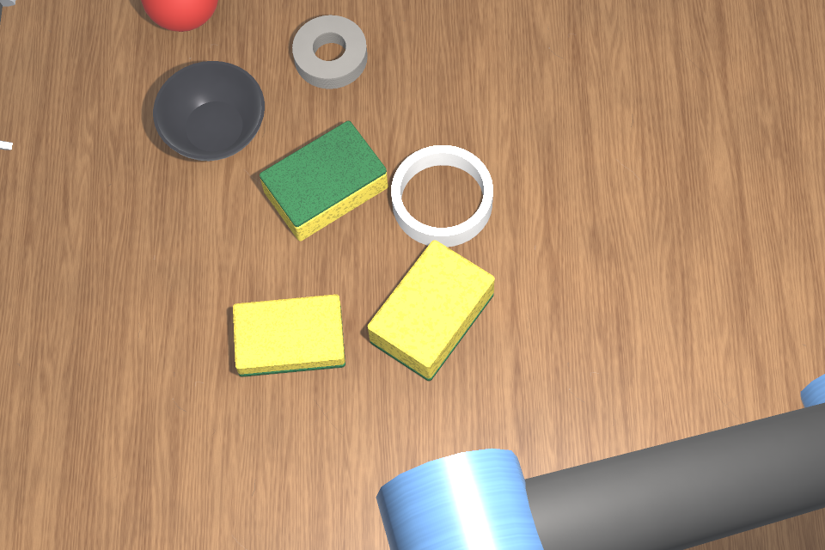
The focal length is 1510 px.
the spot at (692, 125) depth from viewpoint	142 centimeters
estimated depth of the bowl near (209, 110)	144 centimeters
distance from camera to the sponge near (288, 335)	132 centimeters
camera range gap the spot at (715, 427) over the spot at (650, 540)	33 centimeters
